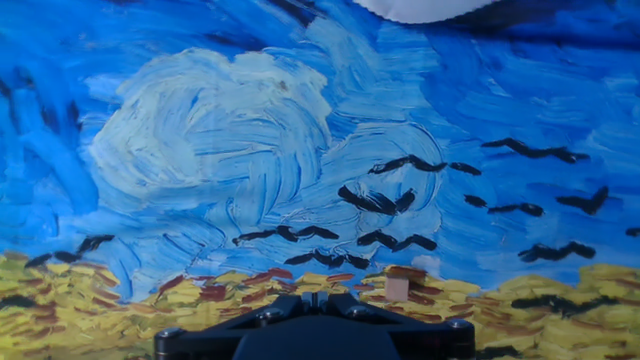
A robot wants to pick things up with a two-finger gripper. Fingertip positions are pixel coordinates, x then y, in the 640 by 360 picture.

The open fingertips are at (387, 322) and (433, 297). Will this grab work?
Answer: No

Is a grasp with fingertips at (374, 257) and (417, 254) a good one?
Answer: No

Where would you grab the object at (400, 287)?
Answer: [[373, 284], [416, 286]]

